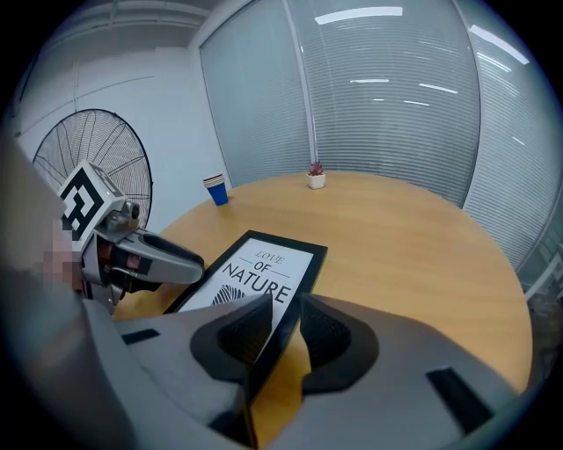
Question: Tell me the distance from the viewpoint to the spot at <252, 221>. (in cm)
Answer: 31.0 cm

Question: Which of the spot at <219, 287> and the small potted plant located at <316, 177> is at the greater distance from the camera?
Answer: the small potted plant located at <316, 177>

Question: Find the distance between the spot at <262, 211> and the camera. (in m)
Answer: 0.349 m

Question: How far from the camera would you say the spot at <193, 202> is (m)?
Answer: 1.363 m

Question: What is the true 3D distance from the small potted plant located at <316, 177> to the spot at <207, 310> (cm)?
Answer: 43.1 cm

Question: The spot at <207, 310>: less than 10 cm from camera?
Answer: yes

